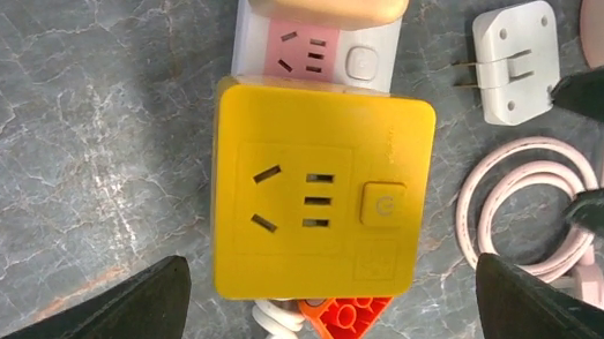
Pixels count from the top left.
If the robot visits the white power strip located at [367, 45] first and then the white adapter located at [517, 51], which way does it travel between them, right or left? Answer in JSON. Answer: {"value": "right"}
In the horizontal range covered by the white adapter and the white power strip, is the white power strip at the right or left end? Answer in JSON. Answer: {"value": "left"}
